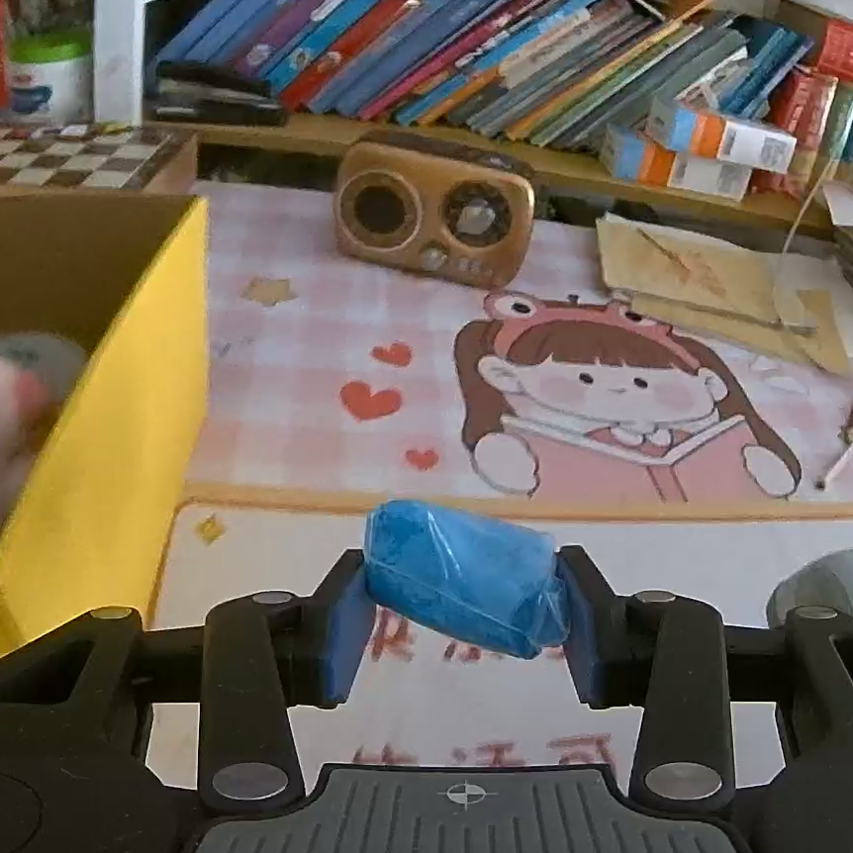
Which of the blue packet at pixel column 480, row 580 or the brown radio would a wiper moving downward from the image's top border reach sooner?
the brown radio
Does `assert z(the brown radio) <= z(the blue packet at pixel column 480, row 580)` pass, with z the distance along the camera's optical axis?
no
When rendering a z-buffer whose values increase with distance from the camera, which has the larger value, the blue packet at pixel column 480, row 580 or the brown radio?
the brown radio
